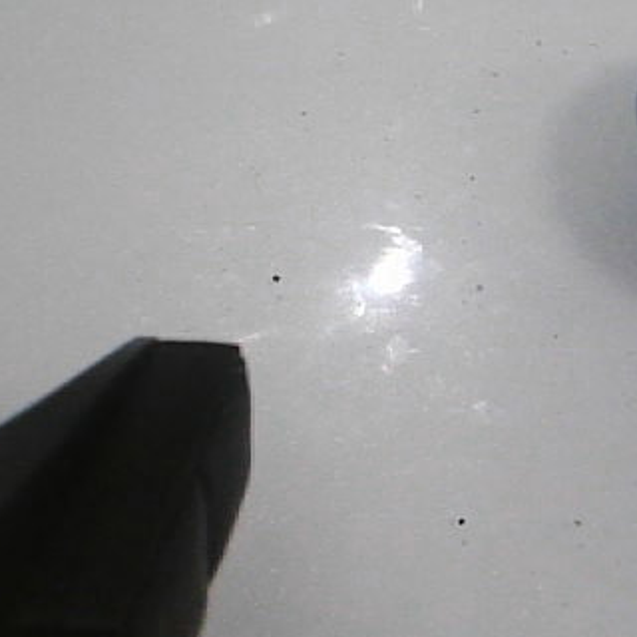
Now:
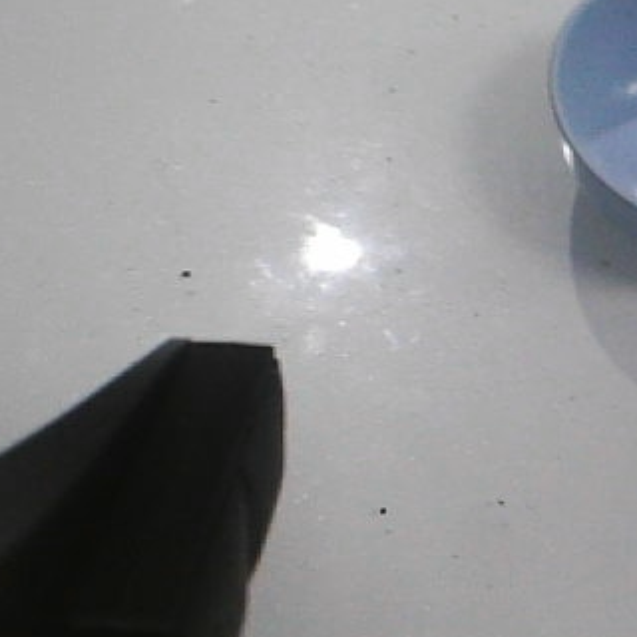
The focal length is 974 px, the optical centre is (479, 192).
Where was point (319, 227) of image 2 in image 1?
[403, 241]
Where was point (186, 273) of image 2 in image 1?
[276, 278]
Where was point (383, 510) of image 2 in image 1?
[461, 521]
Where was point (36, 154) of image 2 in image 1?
[129, 157]
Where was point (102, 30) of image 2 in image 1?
[194, 40]
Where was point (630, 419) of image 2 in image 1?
out of view
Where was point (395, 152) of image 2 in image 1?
[476, 171]
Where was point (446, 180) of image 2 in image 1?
[527, 201]
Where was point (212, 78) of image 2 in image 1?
[299, 91]
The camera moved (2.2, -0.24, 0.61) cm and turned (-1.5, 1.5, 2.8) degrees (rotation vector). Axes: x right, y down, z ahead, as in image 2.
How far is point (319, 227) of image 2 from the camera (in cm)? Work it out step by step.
Same point in image 1: (403, 241)
Lens distortion: small
With the camera's turn undone = (403, 241) rotated by (1.5, -1.5, -2.8) degrees = (379, 220)
Parallax in x = 379 - 319 = 60 px
Pixels from centre = 379 - 479 = -100 px
Depth = (focal length * move right - pixels from centre * move ahead) / parallax = (974 * 2.2 - (-100) * 0.61) / 60 = (2142.8 - (-61)) / 60 = 2203.8 / 60 = 36.7 cm
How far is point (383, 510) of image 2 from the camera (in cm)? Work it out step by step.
Same point in image 1: (461, 521)
Lens distortion: small
With the camera's turn undone = (461, 521) rotated by (1.5, -1.5, -2.8) degrees = (451, 494)
Parallax in x = 451 - 383 = 68 px
Pixels from centre = 451 - 479 = -28 px
Depth = (focal length * move right - pixels from centre * move ahead) / parallax = (974 * 2.2 - (-28) * 0.61) / 68 = (2142.8 - (-17.08)) / 68 = 2159.88 / 68 = 31.8 cm
